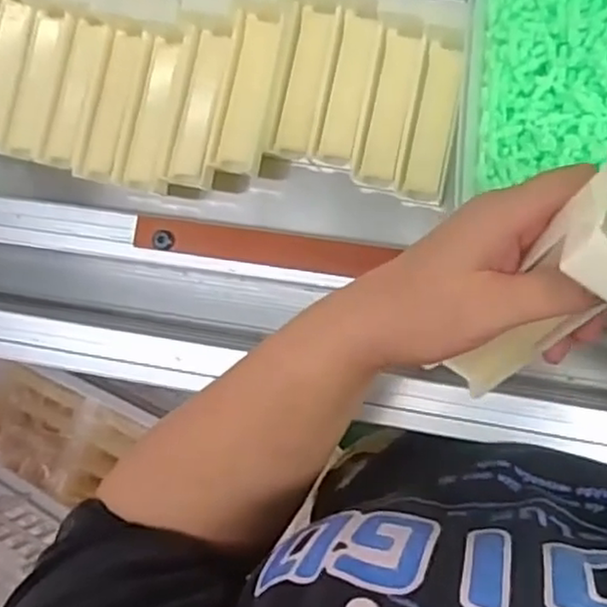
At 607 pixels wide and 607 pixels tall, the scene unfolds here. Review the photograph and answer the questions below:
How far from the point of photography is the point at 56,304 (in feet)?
2.028

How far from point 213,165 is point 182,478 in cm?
26.5

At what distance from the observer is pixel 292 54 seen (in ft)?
1.699

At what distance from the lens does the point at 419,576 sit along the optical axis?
0.824 feet

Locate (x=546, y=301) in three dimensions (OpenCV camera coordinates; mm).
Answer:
(88, -1, 240)

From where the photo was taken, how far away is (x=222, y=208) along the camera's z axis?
584mm

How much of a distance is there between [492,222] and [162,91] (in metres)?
0.353

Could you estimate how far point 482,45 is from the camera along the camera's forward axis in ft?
1.507

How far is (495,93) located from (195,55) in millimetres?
228

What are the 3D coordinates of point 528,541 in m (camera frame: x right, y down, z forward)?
(0.089, 0.094, 0.269)

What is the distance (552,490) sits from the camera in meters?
0.329

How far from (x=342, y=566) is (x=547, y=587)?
0.244 feet

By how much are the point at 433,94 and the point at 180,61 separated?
19.5 cm

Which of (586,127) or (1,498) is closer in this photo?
(586,127)

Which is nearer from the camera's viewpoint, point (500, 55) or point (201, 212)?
point (500, 55)

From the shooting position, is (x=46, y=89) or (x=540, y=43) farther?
(x=46, y=89)

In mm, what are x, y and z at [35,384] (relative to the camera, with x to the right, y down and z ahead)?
(-381, 112, 1037)

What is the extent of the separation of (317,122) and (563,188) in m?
0.295

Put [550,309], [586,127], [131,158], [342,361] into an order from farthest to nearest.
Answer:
1. [131,158]
2. [586,127]
3. [342,361]
4. [550,309]

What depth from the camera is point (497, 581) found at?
249 millimetres

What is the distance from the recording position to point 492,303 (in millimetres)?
246

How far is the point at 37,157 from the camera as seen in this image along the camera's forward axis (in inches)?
21.63

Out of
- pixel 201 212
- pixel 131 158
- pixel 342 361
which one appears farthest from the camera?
pixel 201 212
